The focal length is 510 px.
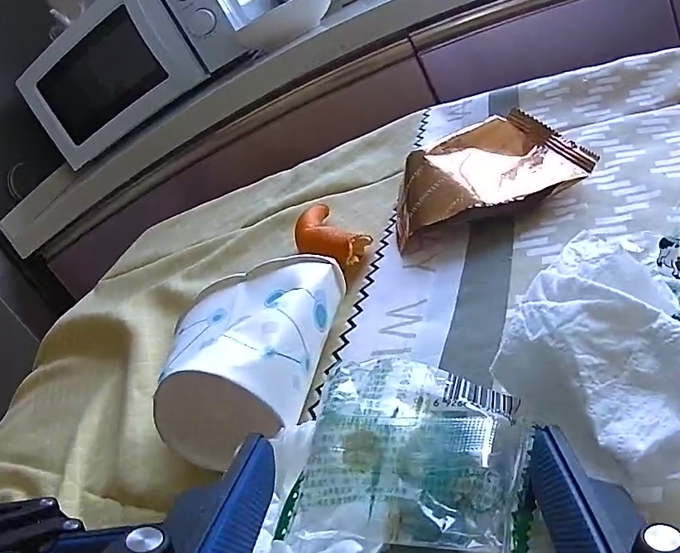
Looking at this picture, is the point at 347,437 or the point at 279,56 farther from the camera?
the point at 279,56

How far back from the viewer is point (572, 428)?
0.360 feet

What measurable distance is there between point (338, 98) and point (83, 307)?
15.42 inches

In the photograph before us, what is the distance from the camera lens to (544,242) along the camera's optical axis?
204 mm

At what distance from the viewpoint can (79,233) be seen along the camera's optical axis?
78.5 centimetres

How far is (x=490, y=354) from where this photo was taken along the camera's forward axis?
0.174 meters

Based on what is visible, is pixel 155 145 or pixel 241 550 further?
pixel 155 145

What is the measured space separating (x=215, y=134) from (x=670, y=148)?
581mm

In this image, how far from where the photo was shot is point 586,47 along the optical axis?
533 millimetres

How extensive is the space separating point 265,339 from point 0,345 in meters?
0.927

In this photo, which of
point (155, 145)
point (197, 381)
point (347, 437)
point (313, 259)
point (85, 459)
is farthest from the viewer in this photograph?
point (155, 145)

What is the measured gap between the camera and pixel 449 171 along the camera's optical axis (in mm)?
251

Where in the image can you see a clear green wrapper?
(414, 463)

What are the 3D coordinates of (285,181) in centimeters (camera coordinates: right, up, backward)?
(-4.7, 8.0, -42.5)

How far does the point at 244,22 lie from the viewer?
81.8 centimetres

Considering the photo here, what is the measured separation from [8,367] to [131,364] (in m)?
0.806

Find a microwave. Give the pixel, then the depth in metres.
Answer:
(124, 74), 0.821 metres

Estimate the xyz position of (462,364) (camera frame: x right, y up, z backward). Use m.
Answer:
(0.044, -0.032, -0.178)

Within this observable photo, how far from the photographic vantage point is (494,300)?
0.194 meters
